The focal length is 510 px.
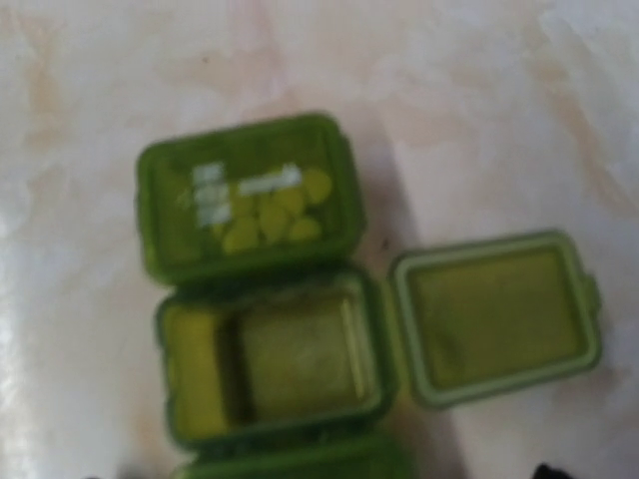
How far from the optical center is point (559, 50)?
0.138 metres

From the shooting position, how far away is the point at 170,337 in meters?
0.091

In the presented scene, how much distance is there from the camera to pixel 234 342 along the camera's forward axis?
10.3cm

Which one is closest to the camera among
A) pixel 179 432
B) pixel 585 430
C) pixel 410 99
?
pixel 179 432

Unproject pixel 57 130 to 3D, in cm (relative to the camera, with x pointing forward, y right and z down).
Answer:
(12.2, -6.6, -2.8)

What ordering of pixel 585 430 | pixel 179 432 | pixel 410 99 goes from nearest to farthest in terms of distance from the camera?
1. pixel 179 432
2. pixel 585 430
3. pixel 410 99

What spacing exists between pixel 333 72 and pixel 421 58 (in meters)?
0.025

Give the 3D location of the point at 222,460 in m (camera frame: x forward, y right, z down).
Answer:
(0.081, -0.016, 0.037)

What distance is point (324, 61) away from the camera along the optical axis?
13.1cm

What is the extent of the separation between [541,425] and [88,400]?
0.329ft

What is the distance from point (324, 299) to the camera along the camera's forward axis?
0.100 meters

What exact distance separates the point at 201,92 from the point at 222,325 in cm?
6.2

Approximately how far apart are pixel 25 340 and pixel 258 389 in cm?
5.5

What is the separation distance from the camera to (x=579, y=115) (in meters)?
0.131

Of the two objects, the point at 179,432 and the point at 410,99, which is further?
the point at 410,99

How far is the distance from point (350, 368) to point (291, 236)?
32mm

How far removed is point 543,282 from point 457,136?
47mm

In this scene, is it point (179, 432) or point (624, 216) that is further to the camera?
point (624, 216)

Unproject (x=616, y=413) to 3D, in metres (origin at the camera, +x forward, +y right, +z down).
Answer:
(0.106, 0.071, 0.041)

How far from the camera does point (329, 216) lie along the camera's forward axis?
0.091 meters

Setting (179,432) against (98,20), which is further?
(98,20)

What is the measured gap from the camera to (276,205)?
92mm

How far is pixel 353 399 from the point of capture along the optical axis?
3.95 inches
